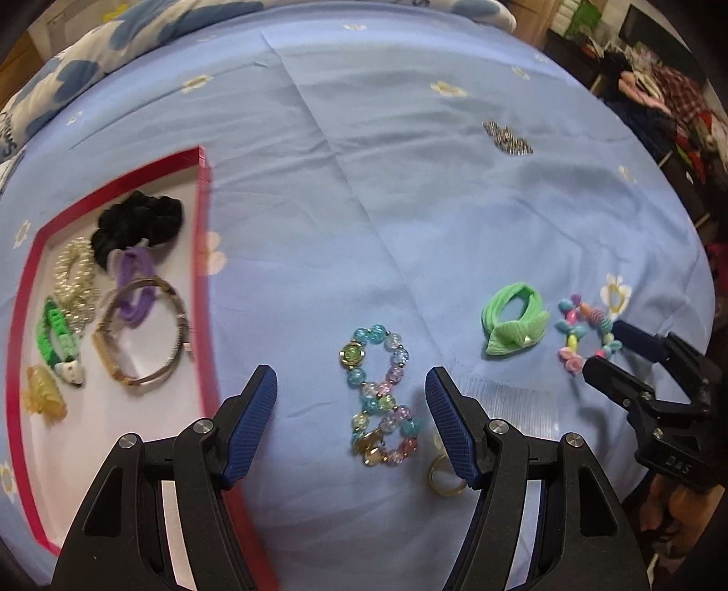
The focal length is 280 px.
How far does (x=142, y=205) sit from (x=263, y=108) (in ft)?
0.498

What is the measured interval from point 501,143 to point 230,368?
308mm

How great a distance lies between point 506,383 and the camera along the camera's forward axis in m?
0.134

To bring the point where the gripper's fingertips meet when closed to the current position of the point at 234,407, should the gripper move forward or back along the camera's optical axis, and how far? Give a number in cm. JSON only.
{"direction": "back", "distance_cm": 4.4}

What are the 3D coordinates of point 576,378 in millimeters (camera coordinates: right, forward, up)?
(148, 134, -52)

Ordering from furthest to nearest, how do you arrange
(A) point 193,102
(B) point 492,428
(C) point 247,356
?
1. (A) point 193,102
2. (C) point 247,356
3. (B) point 492,428

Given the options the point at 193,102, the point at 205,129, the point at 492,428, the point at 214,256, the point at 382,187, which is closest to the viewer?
the point at 492,428

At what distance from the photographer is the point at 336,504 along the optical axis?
0.107 metres

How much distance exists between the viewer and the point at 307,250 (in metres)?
0.163

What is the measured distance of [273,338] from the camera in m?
0.141

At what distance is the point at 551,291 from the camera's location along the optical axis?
15.9 cm

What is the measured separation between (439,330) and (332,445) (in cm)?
8.2

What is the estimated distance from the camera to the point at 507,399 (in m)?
0.130

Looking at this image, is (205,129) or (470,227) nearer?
(470,227)

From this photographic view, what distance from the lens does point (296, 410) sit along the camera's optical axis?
4.99 inches

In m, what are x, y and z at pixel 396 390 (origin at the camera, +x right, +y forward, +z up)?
(0.022, 0.132, -0.045)

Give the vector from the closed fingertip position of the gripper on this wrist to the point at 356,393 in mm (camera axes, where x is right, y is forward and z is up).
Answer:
(3, 1, -11)

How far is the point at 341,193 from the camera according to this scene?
18.2 cm

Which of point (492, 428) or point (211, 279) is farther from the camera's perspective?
point (211, 279)

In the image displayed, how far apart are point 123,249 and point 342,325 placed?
0.505 feet

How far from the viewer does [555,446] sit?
0.064m

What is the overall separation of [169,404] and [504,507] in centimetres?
15.4

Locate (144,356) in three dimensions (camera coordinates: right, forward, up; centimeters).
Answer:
(-12.1, 13.0, -3.4)

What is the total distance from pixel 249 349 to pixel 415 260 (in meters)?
0.107

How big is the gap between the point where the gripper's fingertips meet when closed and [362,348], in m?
0.015

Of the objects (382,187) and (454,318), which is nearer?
(454,318)

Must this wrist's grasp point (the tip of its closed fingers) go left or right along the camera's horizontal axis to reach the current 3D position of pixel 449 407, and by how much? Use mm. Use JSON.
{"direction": "right", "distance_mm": 35}
